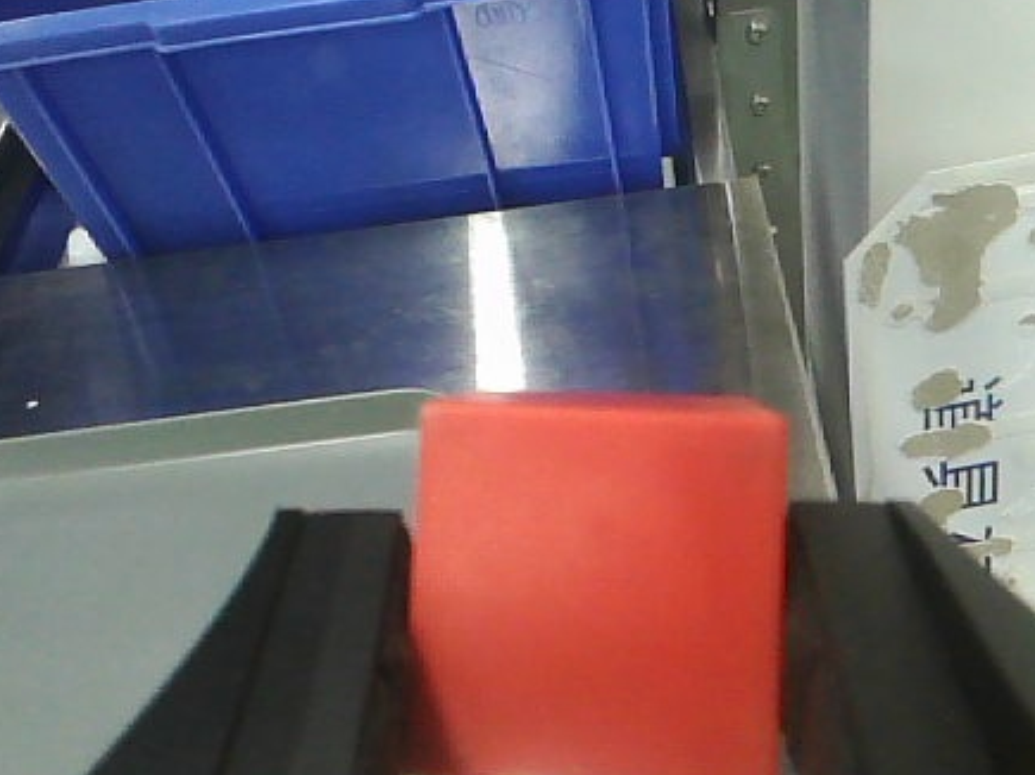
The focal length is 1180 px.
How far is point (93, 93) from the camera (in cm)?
55.2
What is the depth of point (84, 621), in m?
0.422
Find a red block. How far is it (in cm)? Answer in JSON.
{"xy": [600, 545], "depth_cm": 11.1}
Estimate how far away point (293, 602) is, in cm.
10.0
